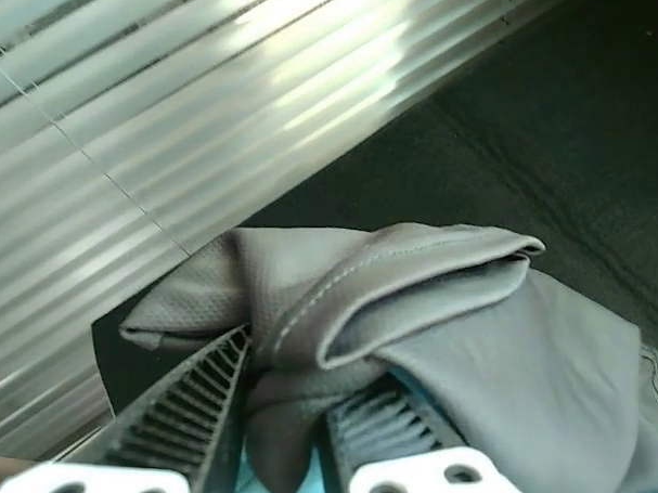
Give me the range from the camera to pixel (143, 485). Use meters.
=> 0.069 m
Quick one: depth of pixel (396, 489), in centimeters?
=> 7.4 cm
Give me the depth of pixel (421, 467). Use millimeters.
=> 76 mm
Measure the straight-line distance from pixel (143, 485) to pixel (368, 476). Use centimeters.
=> 3.2 cm
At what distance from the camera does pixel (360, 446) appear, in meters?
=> 0.083 m
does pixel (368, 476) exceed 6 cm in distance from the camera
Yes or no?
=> yes
